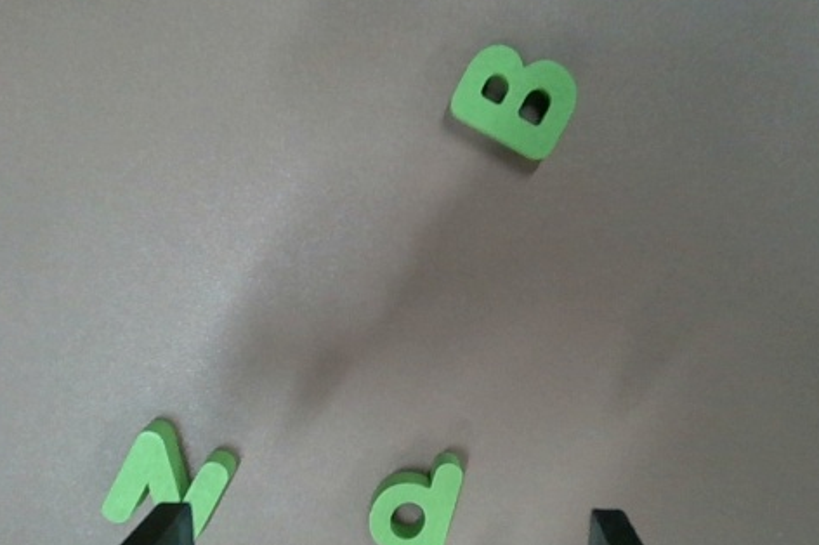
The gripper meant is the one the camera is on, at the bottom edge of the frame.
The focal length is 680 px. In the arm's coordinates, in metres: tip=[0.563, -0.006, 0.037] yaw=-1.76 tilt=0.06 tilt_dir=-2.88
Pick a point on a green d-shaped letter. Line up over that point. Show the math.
Green d-shaped letter: pixel (417, 507)
Where the gripper would land: (396, 476)
Error right in the picture ≈ 0.006 m
Error up in the picture ≈ -0.013 m
Picture right, in the arm's axes = (cos(yaw), sin(yaw)) = (cos(-1.76), sin(-1.76)) = (-0.188, -0.982)
Picture up, in the arm's axes = (-sin(yaw), cos(yaw)) = (0.982, -0.188)
Move = error right × picture right + error up × picture up = 0.006 × (-0.188, -0.982) + (-0.013) × (0.982, -0.188) = (-0.014, -0.003) m
New position = tip + move = (0.563, -0.006) + (-0.014, -0.003) = (0.549, -0.009) m
Distance to move = √((-0.014)² + (-0.003)²) = 0.014 m
Already lined up (within 0.02 m)? 0.014 < 0.02, so yes
